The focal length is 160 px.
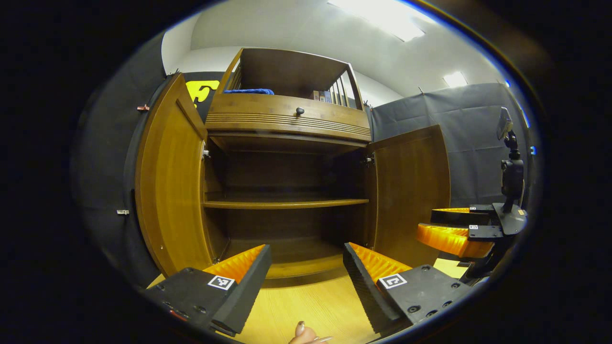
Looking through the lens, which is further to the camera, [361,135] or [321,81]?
[321,81]

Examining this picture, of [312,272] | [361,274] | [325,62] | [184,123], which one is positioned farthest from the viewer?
[325,62]

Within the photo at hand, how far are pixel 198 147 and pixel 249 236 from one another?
613 millimetres

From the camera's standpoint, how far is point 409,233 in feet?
1.09

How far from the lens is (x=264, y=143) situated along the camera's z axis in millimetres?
512

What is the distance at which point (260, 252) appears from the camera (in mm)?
126

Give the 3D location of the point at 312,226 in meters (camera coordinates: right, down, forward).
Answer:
(0.041, 0.329, 0.809)

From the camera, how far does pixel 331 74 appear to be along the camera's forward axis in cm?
70.9

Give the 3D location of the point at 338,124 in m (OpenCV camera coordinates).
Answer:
(0.114, -0.192, 0.483)

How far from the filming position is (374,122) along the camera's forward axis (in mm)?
1326

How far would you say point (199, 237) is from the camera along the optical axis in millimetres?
278

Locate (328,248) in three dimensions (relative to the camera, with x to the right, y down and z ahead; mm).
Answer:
(115, 404, 657)

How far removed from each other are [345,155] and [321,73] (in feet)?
1.91

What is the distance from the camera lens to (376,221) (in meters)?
0.46

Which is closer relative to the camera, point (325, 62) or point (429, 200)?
point (429, 200)

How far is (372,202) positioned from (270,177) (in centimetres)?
49.6

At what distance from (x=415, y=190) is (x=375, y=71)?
2.43 m

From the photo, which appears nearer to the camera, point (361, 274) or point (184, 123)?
point (361, 274)

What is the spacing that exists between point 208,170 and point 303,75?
784 mm

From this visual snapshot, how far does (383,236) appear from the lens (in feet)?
1.39

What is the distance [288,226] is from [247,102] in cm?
68.5

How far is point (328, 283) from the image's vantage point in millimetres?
451

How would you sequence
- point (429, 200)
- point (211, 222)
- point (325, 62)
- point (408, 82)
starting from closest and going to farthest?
point (429, 200), point (211, 222), point (325, 62), point (408, 82)
